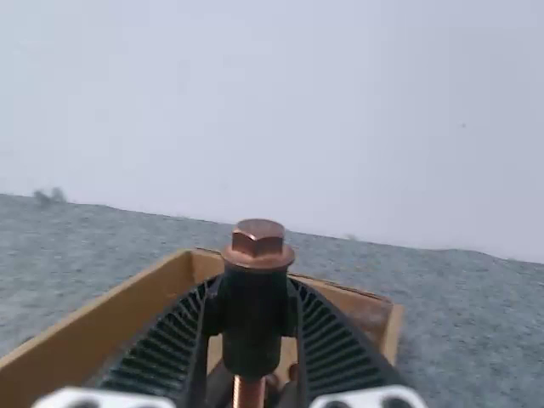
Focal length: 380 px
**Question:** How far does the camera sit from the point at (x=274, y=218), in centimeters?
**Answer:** About 43.5 cm.

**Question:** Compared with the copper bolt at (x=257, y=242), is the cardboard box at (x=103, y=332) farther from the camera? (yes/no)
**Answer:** yes

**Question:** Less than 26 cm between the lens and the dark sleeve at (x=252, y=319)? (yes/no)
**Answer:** yes

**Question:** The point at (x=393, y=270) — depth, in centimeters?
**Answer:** I'd say 36.0 cm.

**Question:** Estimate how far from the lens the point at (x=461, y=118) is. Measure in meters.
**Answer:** It's 0.367 m away.

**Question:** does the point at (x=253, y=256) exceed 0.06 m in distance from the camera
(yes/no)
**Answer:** yes

